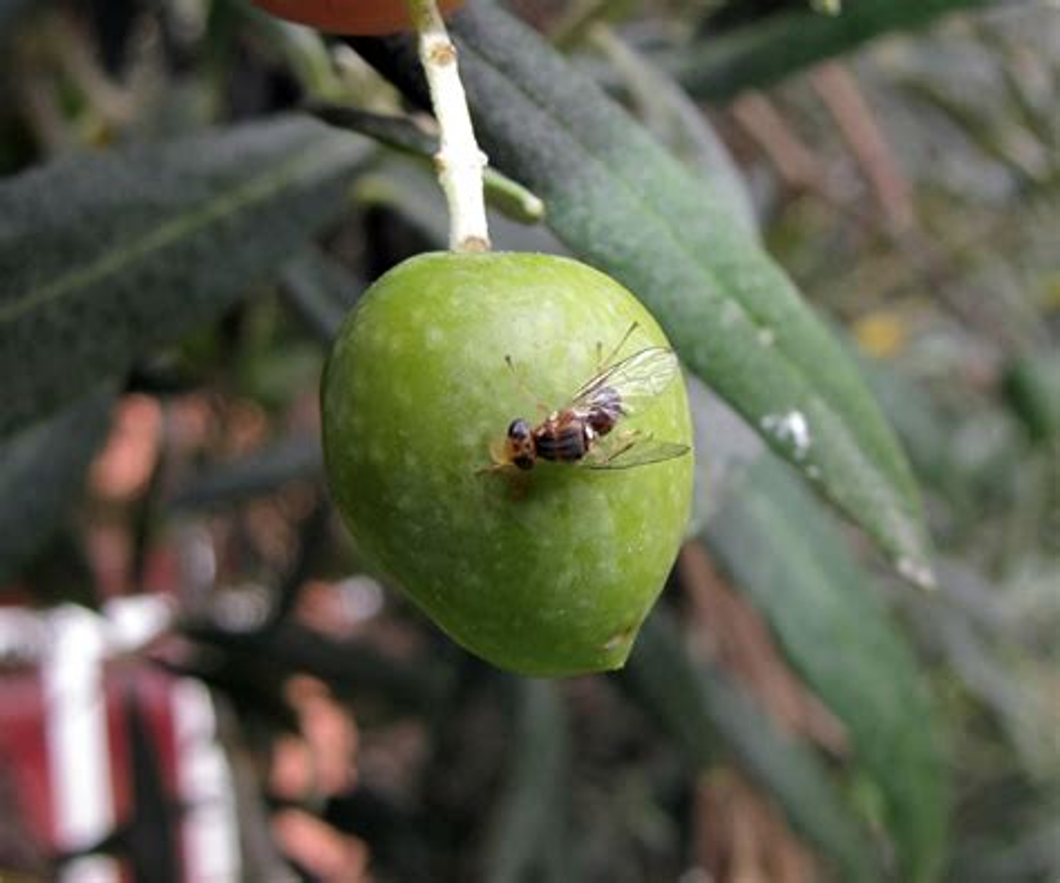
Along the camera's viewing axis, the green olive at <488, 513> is 4 in out.
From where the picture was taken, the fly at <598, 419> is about 4 in away.
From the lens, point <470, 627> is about 4 in away.
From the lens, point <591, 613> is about 4 in away.
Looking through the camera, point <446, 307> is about 4 in away.
